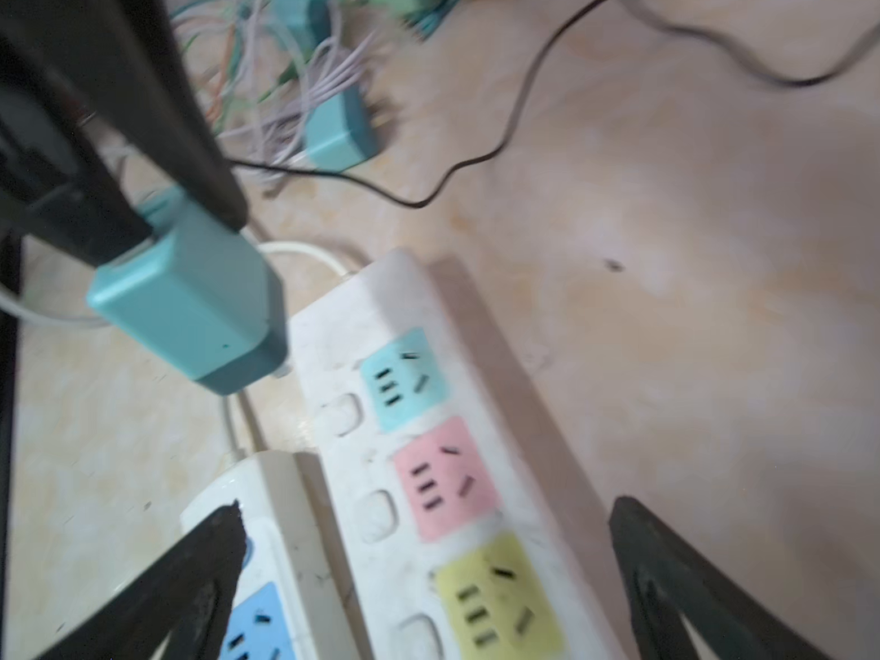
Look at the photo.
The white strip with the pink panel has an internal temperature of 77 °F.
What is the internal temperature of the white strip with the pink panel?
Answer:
77 °F
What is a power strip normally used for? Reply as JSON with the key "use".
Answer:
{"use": "supplying electricity to several devices from one outlet"}
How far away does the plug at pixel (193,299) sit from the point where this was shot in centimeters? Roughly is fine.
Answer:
9 centimetres
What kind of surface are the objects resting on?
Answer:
A beige, marbled surface
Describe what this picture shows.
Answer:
A dark gripper holds a teal block-shaped object near white power strips with coloured outlets, with tangled cables in the background.
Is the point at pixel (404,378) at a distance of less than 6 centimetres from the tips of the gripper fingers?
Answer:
no
